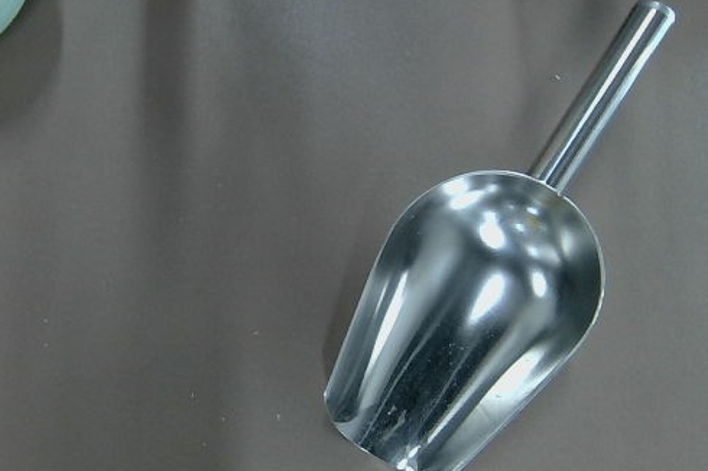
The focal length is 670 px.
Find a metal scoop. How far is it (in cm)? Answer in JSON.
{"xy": [468, 330], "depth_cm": 30.7}
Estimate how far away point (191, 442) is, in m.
0.327
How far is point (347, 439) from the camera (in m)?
0.326
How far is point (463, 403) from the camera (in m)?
0.304
